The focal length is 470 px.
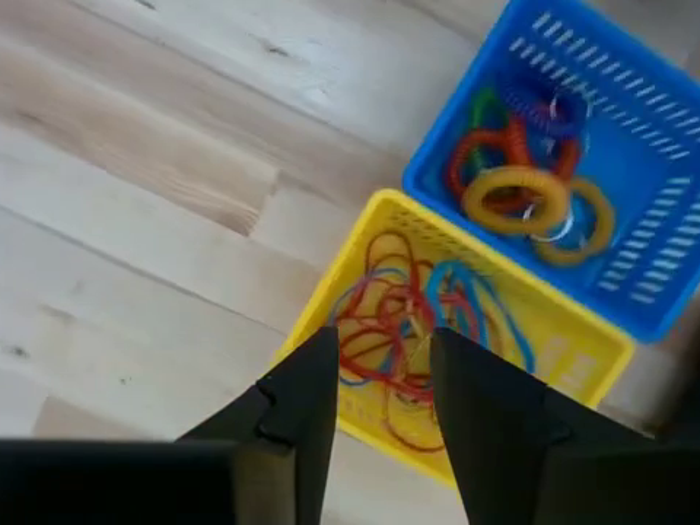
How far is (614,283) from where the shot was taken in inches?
10.77

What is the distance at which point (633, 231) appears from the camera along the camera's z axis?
0.281 metres

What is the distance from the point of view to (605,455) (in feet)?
0.154

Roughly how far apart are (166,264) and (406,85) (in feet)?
0.570

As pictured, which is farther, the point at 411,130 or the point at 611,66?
the point at 411,130

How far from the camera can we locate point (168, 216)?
0.275 metres

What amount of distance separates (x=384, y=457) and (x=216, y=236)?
0.172 metres

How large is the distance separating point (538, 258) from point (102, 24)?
283 mm

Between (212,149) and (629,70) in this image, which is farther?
(212,149)

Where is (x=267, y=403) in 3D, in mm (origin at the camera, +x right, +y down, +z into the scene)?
(-12, 20, 69)

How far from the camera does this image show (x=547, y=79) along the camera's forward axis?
0.851 ft

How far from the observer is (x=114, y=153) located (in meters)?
0.269

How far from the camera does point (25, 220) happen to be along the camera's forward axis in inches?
10.68

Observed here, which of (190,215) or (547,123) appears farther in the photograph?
(190,215)

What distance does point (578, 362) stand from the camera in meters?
0.261

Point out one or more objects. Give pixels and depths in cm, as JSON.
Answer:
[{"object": "blue basket", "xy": [690, 219], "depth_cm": 25.3}]

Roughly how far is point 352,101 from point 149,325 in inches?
7.02

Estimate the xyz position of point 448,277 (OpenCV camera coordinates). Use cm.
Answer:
(5.7, 0.9, 27.6)
